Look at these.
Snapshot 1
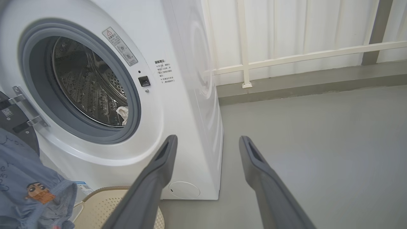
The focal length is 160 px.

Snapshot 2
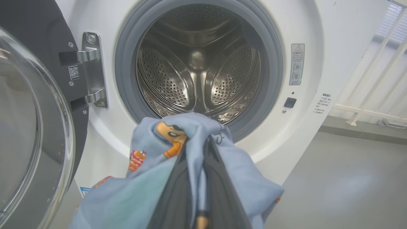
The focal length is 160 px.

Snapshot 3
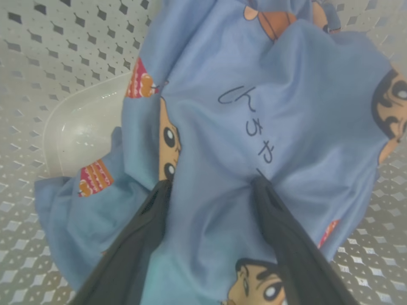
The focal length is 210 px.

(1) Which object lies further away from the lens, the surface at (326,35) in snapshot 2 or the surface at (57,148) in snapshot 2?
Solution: The surface at (326,35) in snapshot 2
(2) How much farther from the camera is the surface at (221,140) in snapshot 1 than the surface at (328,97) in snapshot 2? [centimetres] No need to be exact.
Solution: 38 centimeters
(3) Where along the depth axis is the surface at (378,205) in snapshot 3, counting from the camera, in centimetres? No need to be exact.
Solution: 15 centimeters
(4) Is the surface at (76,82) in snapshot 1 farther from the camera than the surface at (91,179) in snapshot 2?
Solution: Yes
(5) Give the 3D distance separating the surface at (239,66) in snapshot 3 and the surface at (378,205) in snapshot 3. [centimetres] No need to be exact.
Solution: 15 centimeters
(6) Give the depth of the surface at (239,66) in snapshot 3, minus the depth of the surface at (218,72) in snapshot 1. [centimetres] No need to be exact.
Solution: -95 centimeters
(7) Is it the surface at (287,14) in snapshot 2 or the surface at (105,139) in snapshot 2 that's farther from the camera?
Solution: The surface at (105,139) in snapshot 2
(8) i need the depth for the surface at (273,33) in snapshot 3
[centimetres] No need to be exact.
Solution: 10 centimeters
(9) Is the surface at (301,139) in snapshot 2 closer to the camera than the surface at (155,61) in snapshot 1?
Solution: No
